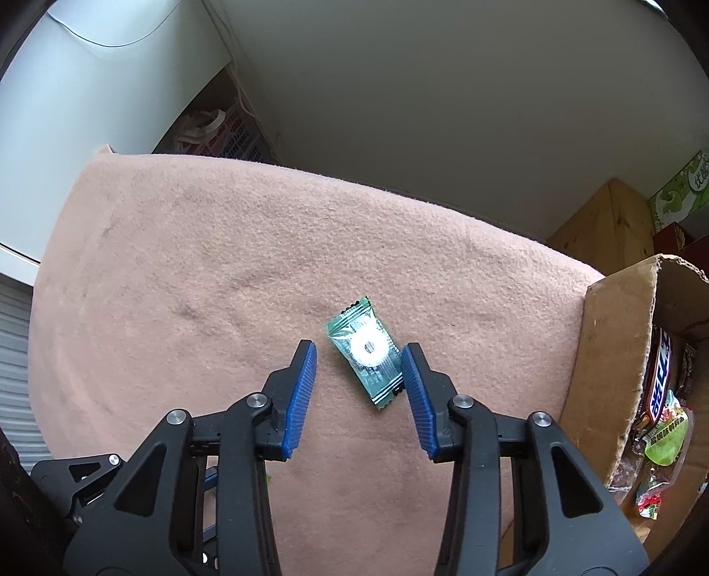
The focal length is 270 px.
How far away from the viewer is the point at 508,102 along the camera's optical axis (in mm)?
393

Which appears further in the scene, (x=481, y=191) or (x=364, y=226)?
(x=481, y=191)

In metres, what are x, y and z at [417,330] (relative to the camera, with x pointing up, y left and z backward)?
(-0.024, -0.030, -0.127)

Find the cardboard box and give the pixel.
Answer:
[616, 354]

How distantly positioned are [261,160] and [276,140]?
0.282 feet

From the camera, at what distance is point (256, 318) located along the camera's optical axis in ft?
0.455

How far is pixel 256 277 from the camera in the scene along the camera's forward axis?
0.476 feet

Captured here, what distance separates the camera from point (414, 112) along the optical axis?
525mm

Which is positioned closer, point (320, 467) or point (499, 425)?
point (499, 425)

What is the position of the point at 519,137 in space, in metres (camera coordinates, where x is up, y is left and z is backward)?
(0.314, -0.360, -0.463)

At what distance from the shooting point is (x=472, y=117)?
0.472m

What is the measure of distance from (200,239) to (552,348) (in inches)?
8.71

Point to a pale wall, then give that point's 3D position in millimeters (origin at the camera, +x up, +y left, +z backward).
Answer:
(421, 97), at (388, -140, -476)

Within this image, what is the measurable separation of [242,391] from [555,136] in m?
0.666

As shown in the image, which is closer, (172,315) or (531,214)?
(172,315)

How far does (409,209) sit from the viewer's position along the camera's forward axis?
0.144 metres

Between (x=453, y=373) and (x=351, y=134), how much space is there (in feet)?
2.328

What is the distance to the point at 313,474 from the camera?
11.4cm

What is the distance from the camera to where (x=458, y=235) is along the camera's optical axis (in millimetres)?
136

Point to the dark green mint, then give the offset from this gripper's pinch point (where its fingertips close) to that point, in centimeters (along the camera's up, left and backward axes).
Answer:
[367, 349], offset (0.4, -0.4, 0.6)
